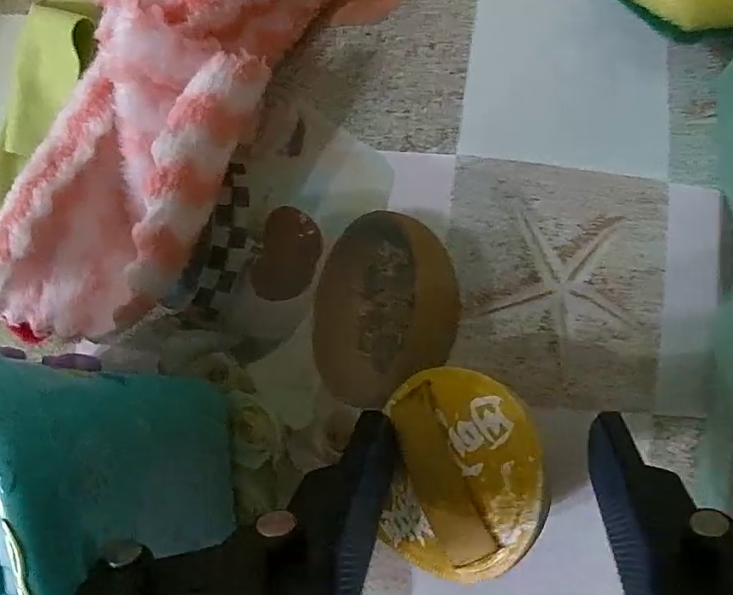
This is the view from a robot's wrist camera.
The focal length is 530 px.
Tell me the distance from the viewpoint to the small round yellow tin located at 467,474. Use cm. Round it.
Approximately 11 centimetres
What depth would a depth sensor at the camera report for the pink-and-white striped fuzzy cloth located at 180,79 in cm? Round it.
Approximately 13 centimetres
the camera and the surface at 641,503 less than 12 centimetres apart?
Yes
Checking: how far is the small round yellow tin located at 467,474 from the pink-and-white striped fuzzy cloth located at 180,79 in cm? Round it.
Approximately 12 centimetres
How far off is the surface at 497,526 from whoever took this picture in cm? Round it.
Approximately 11 centimetres
In the actual world, the surface at 228,356 is how far from the surface at 701,227 in cm? Round it.
Approximately 14 centimetres
What depth would a depth sensor at the camera report for the surface at 138,57 in cm? Round it.
Approximately 13 centimetres
